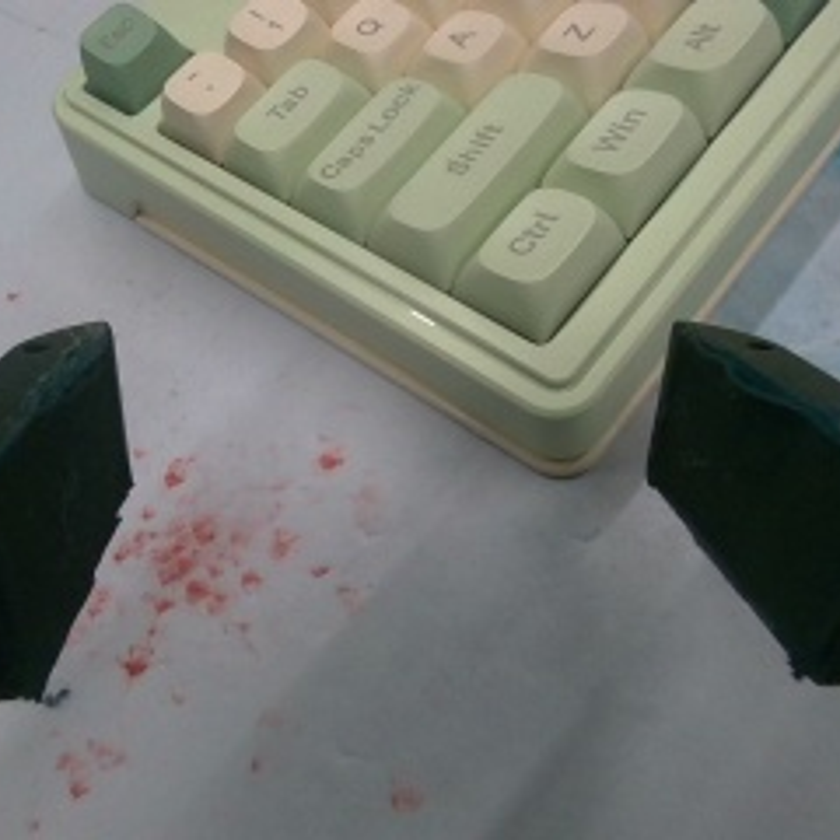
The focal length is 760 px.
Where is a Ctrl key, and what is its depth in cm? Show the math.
Position in the image: (526, 278)
Edges: (495, 318), (588, 204)
Size in pixels = √((588 − 495)² + (318 − 204)²) = 147 px
Real size ≈ 2.2 cm
Depth = focal length × real size / size in pixels = 760 × 2.2 / 147 = 11.4 cm
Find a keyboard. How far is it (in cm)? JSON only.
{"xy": [491, 180], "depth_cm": 12.2}
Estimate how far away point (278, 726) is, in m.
0.122
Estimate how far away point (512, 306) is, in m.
0.116
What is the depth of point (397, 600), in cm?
12.6
